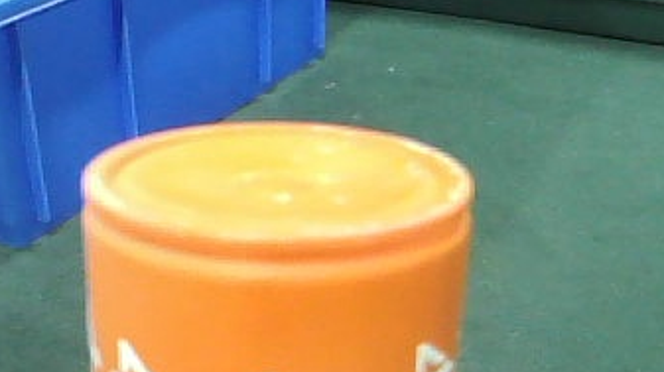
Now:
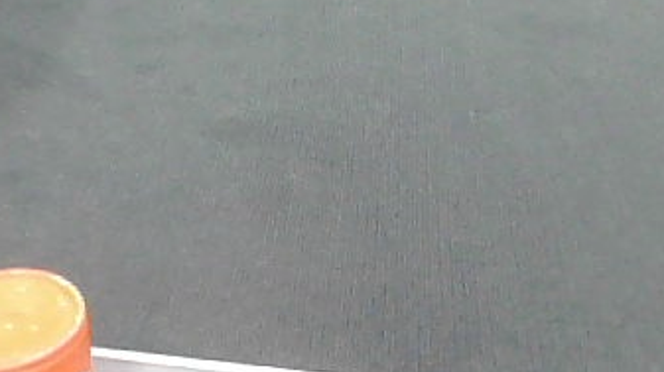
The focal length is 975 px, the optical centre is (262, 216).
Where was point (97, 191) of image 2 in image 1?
[551, 356]
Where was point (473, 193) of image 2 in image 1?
out of view
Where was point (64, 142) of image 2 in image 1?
[522, 301]
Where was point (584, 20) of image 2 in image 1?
out of view
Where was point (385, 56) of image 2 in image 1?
out of view
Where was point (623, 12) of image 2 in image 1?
out of view
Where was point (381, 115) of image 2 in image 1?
out of view
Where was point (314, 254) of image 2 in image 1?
out of view
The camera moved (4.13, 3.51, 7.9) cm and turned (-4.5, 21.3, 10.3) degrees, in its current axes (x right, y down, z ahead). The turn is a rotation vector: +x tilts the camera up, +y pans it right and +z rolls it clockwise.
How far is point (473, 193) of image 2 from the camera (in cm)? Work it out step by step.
In image 1: out of view, so can't triangulate
Estimated depth ≈ 48.0 cm
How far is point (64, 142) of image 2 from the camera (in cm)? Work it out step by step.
In image 1: (522, 301)
Lens distortion: small
Corrected for the turn = (522, 301) rotated by (4.5, -21.3, -10.3) degrees = (158, 208)
Disparity in x = 158 - 64 = 94 px
Pixels from centre = 158 - 262 = -104 px
Depth = (focal length · move right - pixels from centre · move ahead) / disparity = (975 · 4.13 - (-104) · 7.9) / 94 = (4026.75 - (-821.6)) / 94 = 4848.35 / 94 = 51.6 cm
